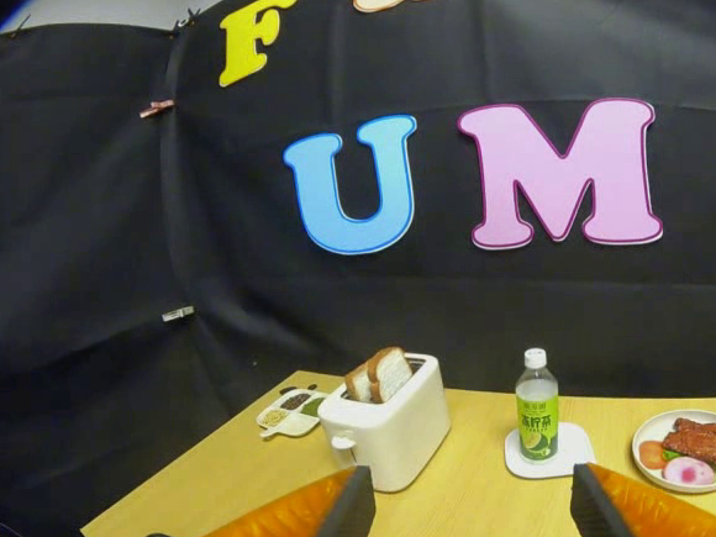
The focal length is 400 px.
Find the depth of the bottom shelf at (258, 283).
This photo doesn't show any bottom shelf.
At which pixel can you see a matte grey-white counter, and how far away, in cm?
I don't see a matte grey-white counter.
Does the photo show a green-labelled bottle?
yes
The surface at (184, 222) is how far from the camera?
approx. 114.4 centimeters
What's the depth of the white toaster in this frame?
approx. 49.8 centimeters
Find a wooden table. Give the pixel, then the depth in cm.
(466, 530), 39.9 centimeters
